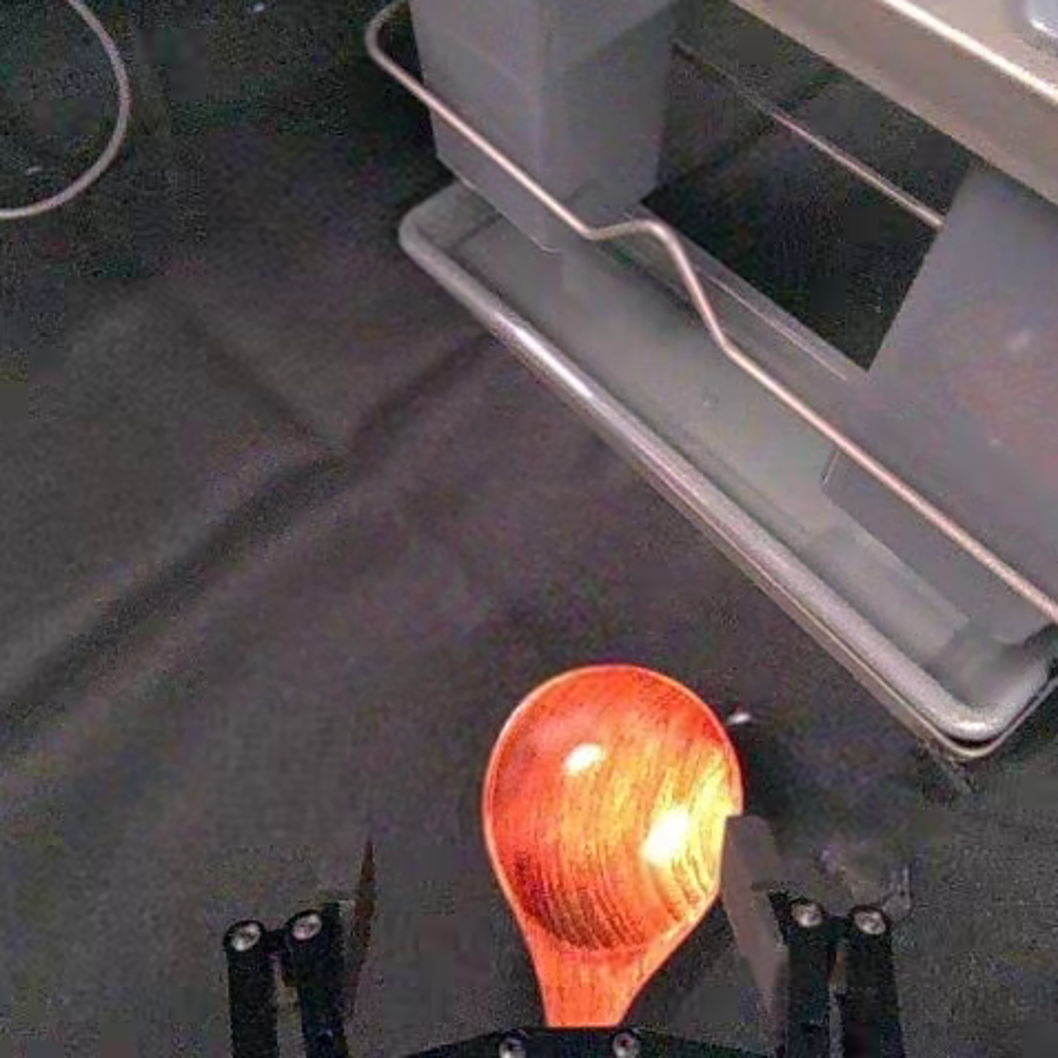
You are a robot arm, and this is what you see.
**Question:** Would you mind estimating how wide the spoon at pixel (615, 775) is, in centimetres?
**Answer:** 6.0

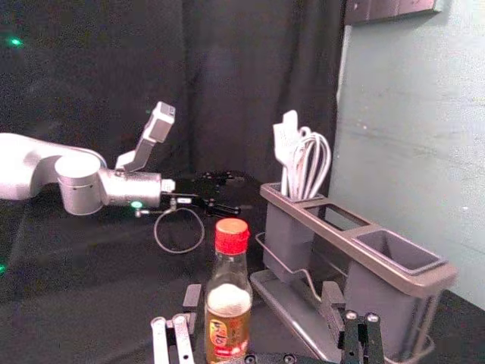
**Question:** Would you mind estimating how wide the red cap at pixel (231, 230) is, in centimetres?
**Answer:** 2.9

